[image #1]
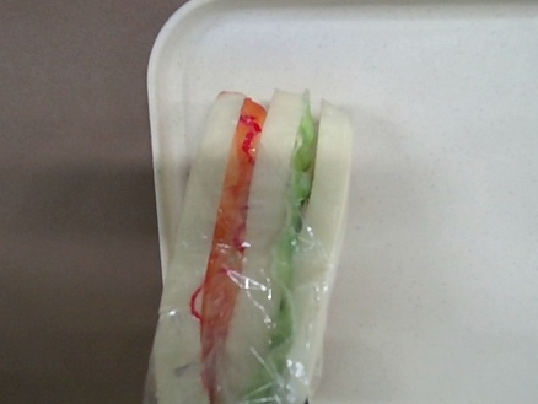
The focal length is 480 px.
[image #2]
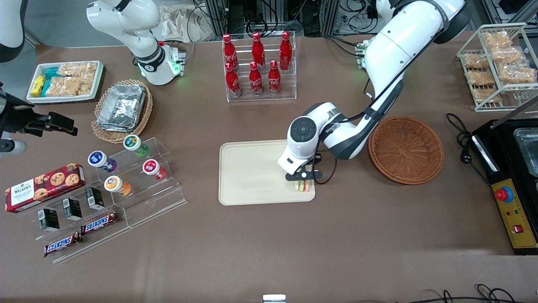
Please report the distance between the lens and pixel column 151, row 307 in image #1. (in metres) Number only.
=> 0.221
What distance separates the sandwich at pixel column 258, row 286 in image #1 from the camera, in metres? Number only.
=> 0.135
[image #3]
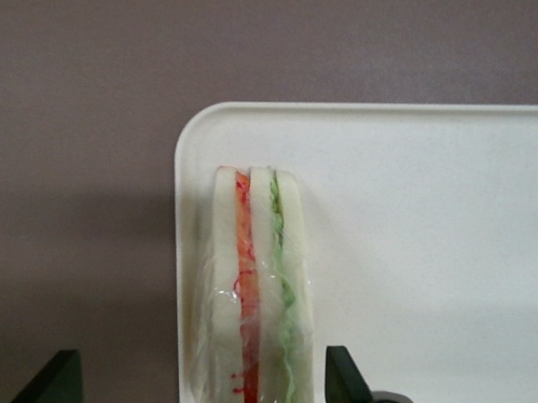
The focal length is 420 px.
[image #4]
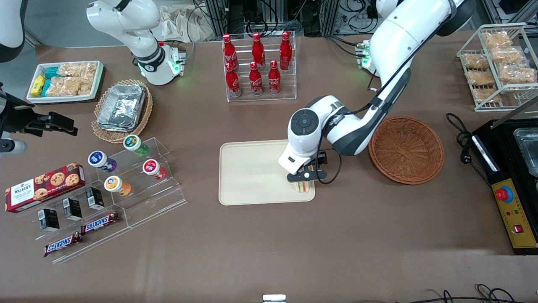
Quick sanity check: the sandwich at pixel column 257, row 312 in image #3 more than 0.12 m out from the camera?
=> yes
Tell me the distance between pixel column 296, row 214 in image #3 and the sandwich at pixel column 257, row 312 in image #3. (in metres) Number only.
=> 0.071
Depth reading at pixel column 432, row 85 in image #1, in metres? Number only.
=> 0.186
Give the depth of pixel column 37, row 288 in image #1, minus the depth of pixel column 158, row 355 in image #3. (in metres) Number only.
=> -0.052
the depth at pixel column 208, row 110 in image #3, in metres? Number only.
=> 0.250
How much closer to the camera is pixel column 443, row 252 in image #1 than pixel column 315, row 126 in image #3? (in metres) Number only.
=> 0.057
